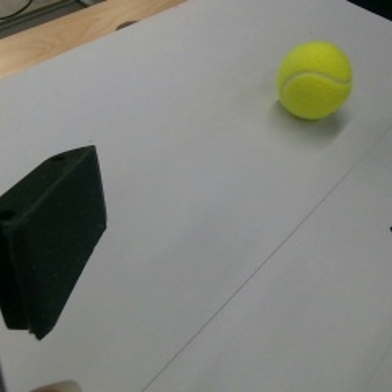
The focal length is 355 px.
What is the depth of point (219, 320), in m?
0.215
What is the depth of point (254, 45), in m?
0.407
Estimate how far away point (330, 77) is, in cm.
28.7
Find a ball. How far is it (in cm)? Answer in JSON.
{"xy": [316, 79], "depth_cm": 28.7}
